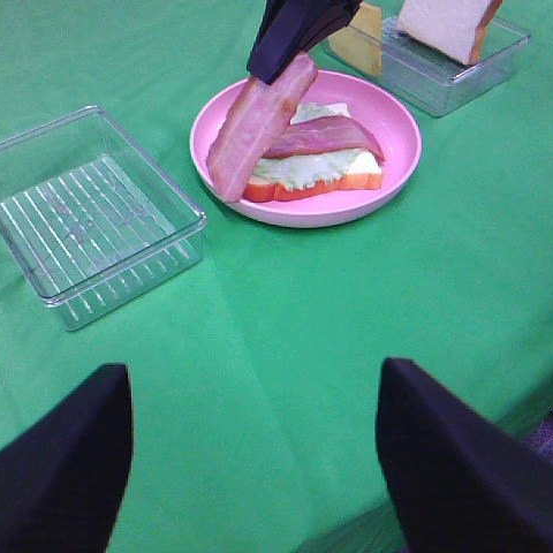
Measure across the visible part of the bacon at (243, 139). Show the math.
Actual span ≈ 12.7 cm
Edges: (214, 187), (299, 53)
Span in pixels = √((299 − 214)² + (187 − 53)²) = 159 px
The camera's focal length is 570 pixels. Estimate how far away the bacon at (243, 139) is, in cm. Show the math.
Depth = focal length × actual span / span in pixels = 570 × 12.7 / 159 = 45.5 cm
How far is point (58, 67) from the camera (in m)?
0.67
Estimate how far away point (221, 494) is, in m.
0.35
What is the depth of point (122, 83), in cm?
64.4
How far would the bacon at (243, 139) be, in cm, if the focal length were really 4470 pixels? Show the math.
Depth = focal length × actual span / span in pixels = 4470 × 12.7 / 159 = 357.0 cm
